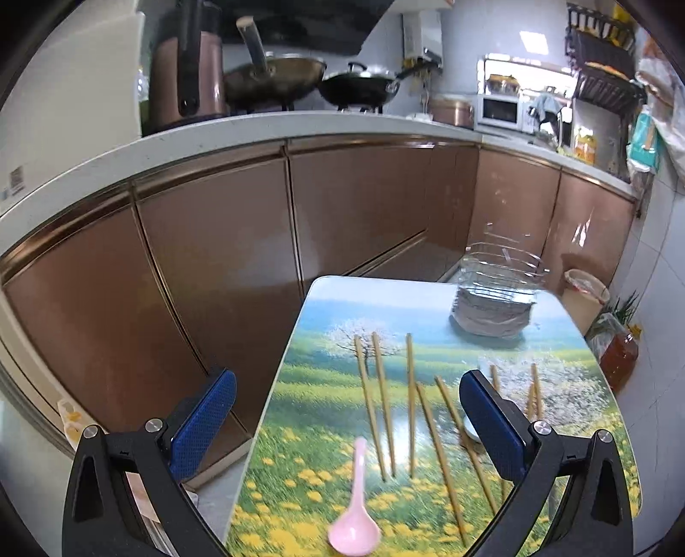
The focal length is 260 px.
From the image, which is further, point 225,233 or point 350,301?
point 350,301

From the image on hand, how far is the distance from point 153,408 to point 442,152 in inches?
42.57

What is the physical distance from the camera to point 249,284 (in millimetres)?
449

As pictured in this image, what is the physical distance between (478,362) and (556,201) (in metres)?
1.100

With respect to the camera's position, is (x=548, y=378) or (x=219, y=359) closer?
(x=548, y=378)

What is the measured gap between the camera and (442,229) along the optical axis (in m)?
1.027

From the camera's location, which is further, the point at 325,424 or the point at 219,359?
the point at 219,359

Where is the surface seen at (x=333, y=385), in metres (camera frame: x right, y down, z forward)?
(-0.019, 0.130, 0.351)

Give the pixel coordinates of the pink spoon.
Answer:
[354,529]

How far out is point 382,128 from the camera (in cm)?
52.2

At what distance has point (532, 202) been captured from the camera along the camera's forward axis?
1.010 meters

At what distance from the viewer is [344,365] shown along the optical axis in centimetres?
38.1

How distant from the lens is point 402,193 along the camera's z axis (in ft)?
2.298

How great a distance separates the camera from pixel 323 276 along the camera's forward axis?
59.1 cm

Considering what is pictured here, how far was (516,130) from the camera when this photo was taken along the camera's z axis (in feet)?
3.969

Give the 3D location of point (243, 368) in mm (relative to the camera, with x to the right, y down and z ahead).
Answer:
(-216, 159, 508)

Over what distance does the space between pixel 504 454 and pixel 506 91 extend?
2.000 metres

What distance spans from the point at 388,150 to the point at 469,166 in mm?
690
